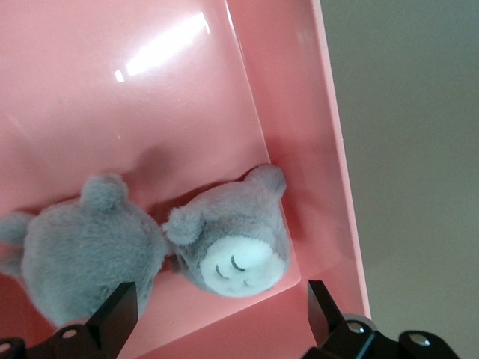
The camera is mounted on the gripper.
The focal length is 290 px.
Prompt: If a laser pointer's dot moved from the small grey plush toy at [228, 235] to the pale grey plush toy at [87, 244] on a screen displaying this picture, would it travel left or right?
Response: left

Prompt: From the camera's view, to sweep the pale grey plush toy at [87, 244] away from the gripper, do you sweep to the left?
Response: yes

